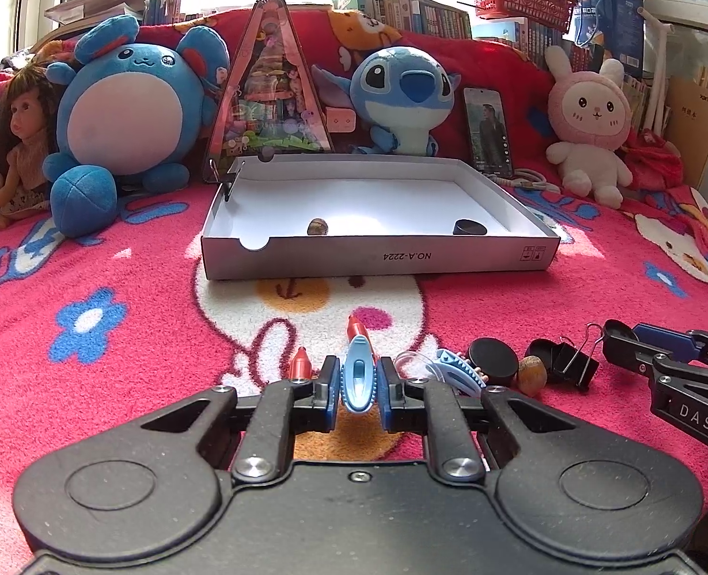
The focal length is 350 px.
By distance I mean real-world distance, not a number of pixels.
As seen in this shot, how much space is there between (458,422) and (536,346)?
16.0 centimetres

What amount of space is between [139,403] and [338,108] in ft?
1.393

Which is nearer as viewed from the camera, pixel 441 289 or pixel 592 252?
pixel 441 289

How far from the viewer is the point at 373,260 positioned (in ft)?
0.830

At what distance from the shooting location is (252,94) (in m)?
0.380

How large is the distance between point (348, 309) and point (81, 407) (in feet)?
0.581

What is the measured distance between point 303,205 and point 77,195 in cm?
23.6

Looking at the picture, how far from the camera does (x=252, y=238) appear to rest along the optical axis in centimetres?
29.0

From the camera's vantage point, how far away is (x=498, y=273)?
284 millimetres

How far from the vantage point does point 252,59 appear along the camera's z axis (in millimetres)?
348

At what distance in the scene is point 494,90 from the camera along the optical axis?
0.506 metres

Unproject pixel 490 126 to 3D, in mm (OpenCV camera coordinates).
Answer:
(226, -267, 512)

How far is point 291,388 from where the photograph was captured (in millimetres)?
98

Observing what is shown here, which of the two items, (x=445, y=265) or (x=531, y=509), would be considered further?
(x=445, y=265)

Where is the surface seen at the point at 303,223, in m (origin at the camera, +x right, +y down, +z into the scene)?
(-0.047, -0.059, 0.323)

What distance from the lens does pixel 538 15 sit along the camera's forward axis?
46.2 cm

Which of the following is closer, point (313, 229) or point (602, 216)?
point (313, 229)
